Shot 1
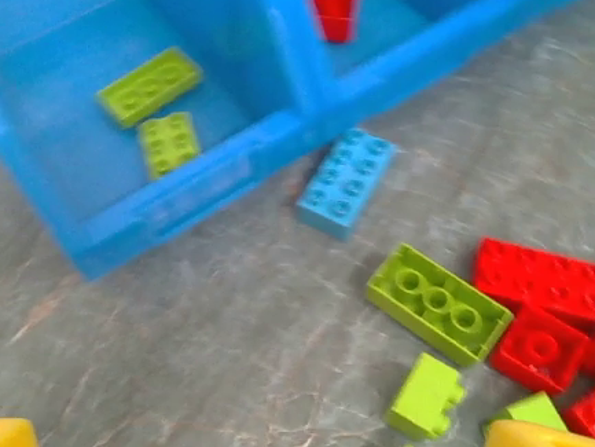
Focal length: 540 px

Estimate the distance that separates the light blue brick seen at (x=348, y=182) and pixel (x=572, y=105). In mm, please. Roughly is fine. 168 mm
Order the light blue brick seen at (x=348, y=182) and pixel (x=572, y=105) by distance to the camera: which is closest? the light blue brick seen at (x=348, y=182)
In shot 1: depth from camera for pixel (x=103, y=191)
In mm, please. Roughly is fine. 332 mm
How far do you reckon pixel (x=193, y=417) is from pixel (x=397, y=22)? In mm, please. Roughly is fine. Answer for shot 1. 304 mm
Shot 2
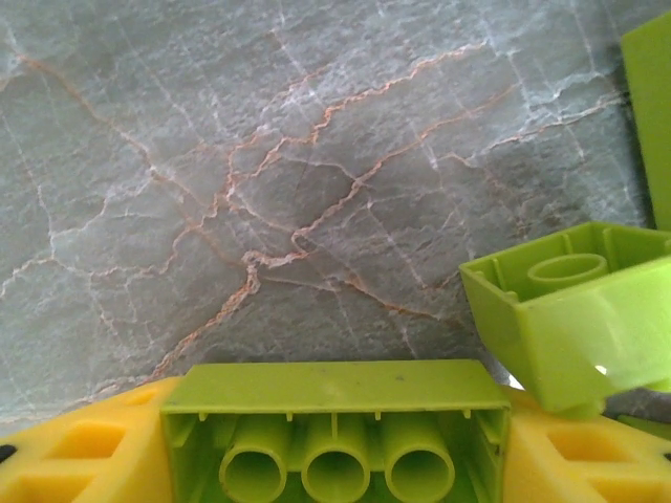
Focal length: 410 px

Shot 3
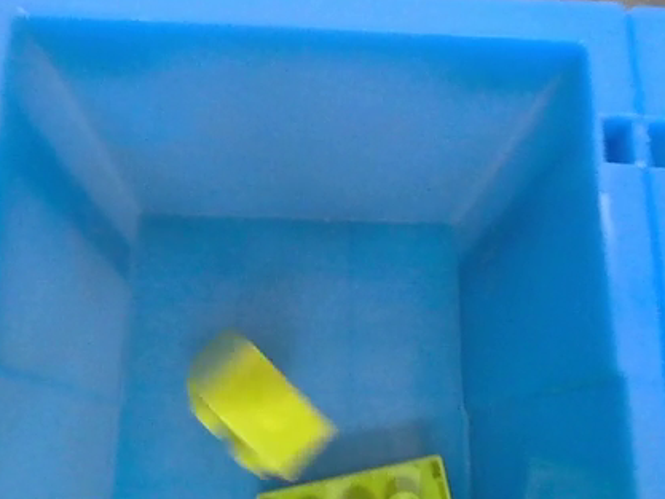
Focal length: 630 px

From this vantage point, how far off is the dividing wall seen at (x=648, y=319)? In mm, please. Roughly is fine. 128 mm
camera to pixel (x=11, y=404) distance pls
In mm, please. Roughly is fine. 140 mm
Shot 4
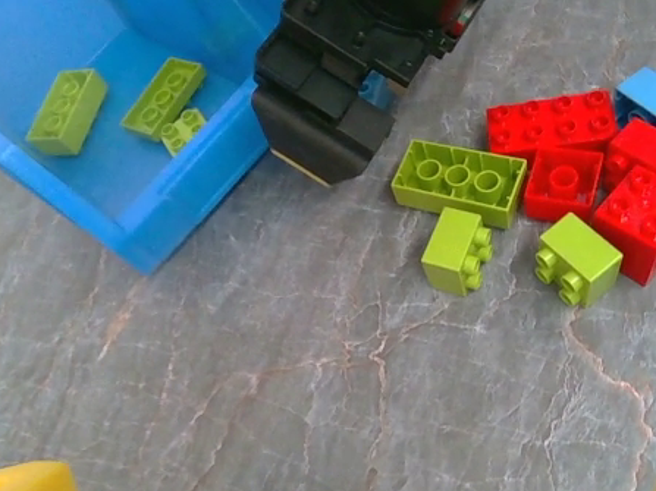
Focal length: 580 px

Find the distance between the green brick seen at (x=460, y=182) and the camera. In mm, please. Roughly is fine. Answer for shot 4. 311 mm
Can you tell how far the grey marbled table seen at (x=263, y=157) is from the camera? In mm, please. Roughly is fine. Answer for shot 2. 90 mm
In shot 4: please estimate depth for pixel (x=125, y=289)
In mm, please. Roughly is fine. 362 mm
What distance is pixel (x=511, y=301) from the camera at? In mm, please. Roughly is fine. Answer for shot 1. 282 mm
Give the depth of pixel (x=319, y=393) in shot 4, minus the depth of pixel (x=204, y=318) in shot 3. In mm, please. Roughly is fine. 58 mm
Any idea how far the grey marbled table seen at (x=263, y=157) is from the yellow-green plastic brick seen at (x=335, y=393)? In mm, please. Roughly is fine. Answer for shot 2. 51 mm
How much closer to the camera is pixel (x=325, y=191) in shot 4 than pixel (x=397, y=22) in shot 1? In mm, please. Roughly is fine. 52 mm
